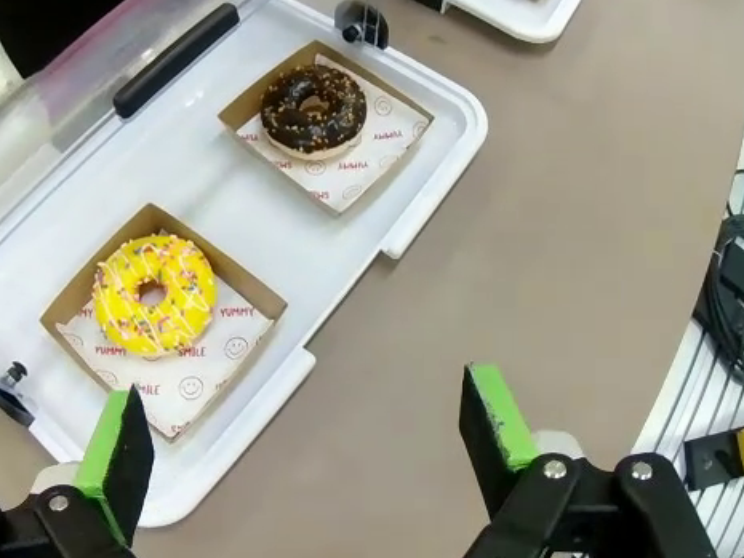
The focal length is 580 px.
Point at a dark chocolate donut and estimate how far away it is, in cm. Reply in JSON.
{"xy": [314, 104], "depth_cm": 50.1}
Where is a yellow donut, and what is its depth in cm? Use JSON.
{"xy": [165, 261], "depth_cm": 42.3}
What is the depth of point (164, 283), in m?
0.419
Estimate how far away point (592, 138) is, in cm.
51.6
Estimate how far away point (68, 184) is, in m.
0.500
